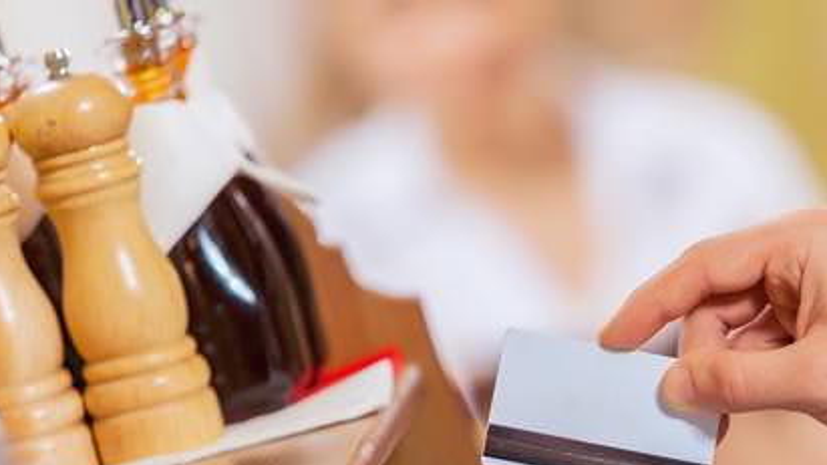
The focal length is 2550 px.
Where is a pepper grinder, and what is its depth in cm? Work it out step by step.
Pixel: (113, 272)
Edges: (53, 51), (166, 449)
Size in pixels = √((166 − 53)² + (449 − 51)²) = 414 px
True size ≈ 15.7 cm
Distance = focal length × true size / size in pixels = 2550 × 15.7 / 414 = 96.7 cm
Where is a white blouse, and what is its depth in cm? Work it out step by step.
Pixel: (628, 200)
Edges: (326, 240), (797, 156)
Size in pixels = √((797 − 326)² + (240 − 156)²) = 478 px
True size ≈ 44.4 cm
Distance = focal length × true size / size in pixels = 2550 × 44.4 / 478 = 236.9 cm
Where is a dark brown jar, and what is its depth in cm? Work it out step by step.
Pixel: (230, 300)
Edges: (43, 220), (318, 365)
Size in pixels = √((318 − 43)² + (365 − 220)²) = 311 px
True size ≈ 12.6 cm
Distance = focal length × true size / size in pixels = 2550 × 12.6 / 311 = 103.3 cm
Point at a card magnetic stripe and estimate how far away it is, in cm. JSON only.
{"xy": [596, 461], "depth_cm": 95.5}
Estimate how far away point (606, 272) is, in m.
2.39
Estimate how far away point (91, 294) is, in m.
0.96
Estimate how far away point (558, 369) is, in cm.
95.2
